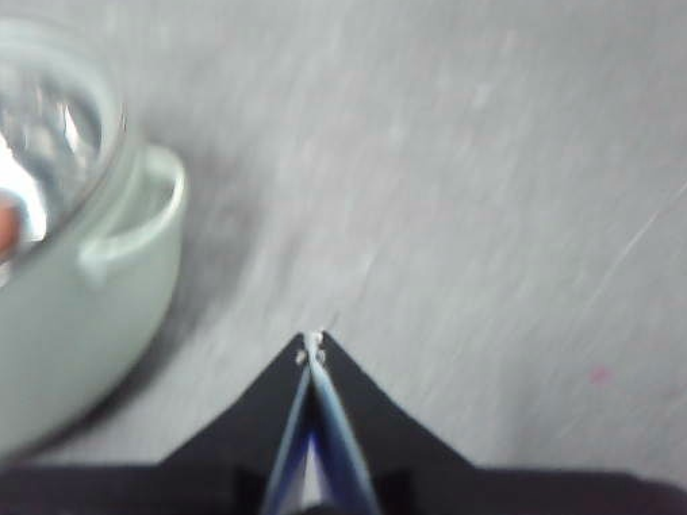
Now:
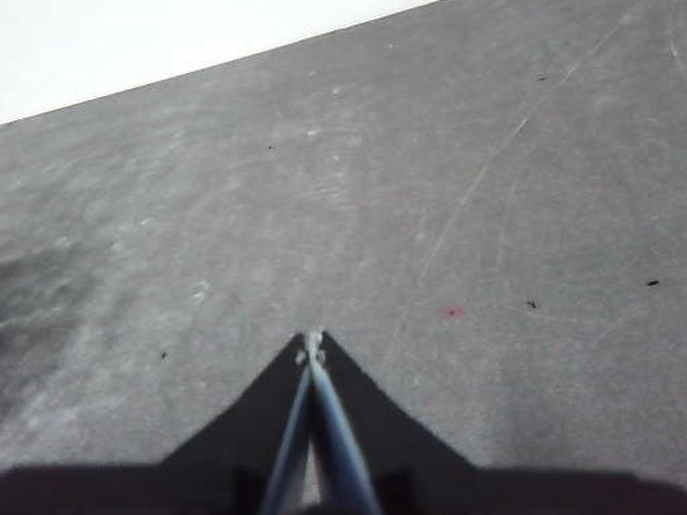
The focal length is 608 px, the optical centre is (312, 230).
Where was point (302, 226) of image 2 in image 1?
[466, 216]
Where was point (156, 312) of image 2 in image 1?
[326, 262]
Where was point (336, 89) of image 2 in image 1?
[508, 42]
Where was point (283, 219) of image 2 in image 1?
[447, 199]
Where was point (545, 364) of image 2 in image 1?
[672, 450]
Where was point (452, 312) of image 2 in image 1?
[601, 370]
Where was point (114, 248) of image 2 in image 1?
[278, 171]
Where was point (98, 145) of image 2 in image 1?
[247, 13]
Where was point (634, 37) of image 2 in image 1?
out of view
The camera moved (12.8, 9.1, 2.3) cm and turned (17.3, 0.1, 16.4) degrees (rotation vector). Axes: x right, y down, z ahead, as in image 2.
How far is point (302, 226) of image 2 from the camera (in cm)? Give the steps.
Match in image 1: (466, 216)
Lens distortion: small
Without the rotation = (466, 216) rotated by (-17.3, -0.1, -16.4) degrees = (485, 356)
Parallax in x = 485 - 302 = 183 px
Pixels from centre = 485 - 312 = 173 px
Depth = (focal length * move right - pixels from centre * move ahead) / parallax = (608 * 12.8 - 173 * 2.3) / 183 = (7782.4 - 397.9) / 183 = 7384.5 / 183 = 40.4 cm
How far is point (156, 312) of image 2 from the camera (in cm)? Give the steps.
Match in image 1: (326, 262)
Lens distortion: small
Without the rotation = (326, 262) rotated by (-17.3, -0.1, -16.4) degrees = (362, 447)
Parallax in x = 362 - 156 = 206 px
Pixels from centre = 362 - 312 = 50 px
Depth = (focal length * move right - pixels from centre * move ahead) / parallax = (608 * 12.8 - 50 * 2.3) / 206 = (7782.4 - 115) / 206 = 7667.4 / 206 = 37.2 cm
